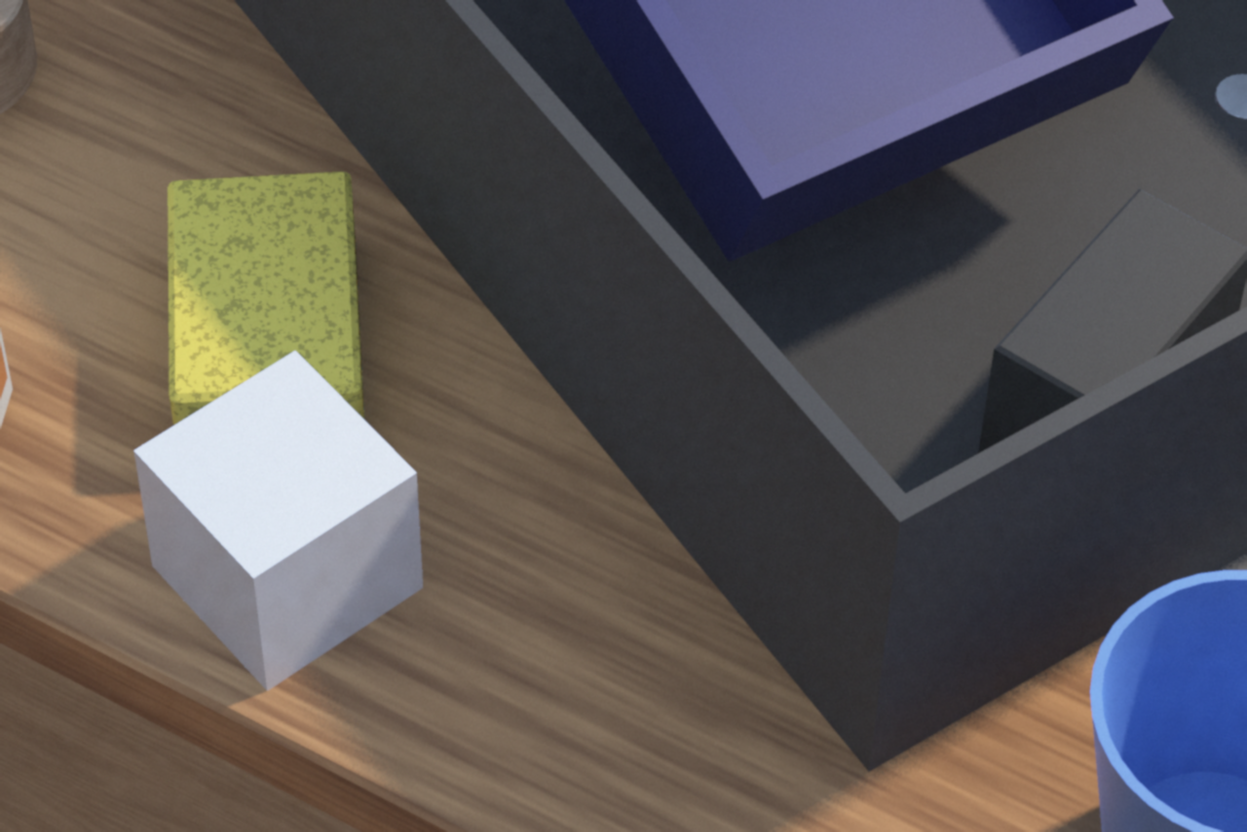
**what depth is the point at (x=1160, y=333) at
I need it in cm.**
It's about 102.9 cm away.

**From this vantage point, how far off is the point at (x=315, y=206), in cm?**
Around 109.6 cm.

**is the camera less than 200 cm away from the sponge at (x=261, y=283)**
yes

